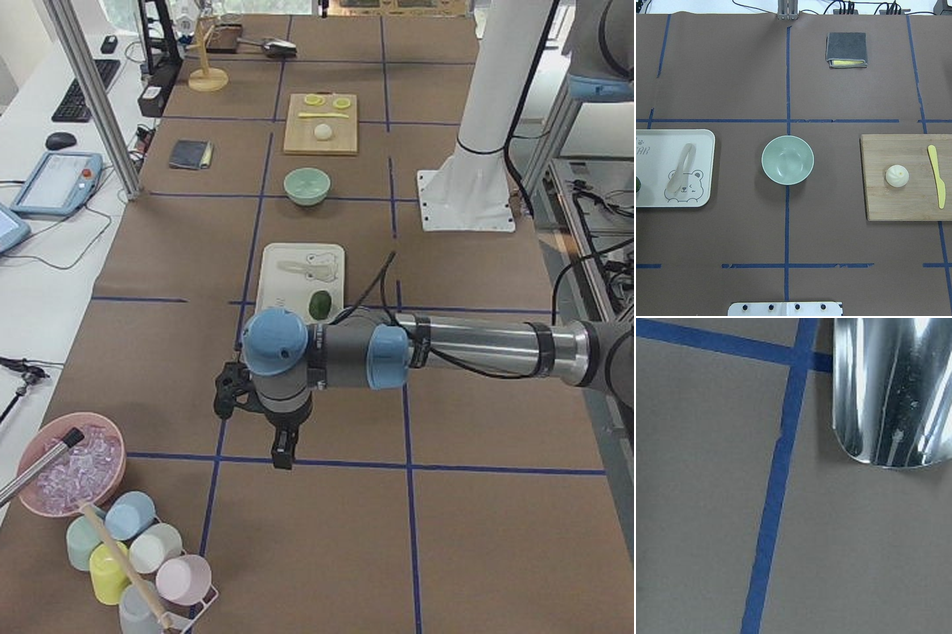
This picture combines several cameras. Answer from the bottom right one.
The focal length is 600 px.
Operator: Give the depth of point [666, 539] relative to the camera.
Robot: It's about 32 cm away.
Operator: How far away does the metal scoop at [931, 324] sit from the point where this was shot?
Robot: About 30 cm from the camera.
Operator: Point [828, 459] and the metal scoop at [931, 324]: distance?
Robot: Best guess: 8 cm.
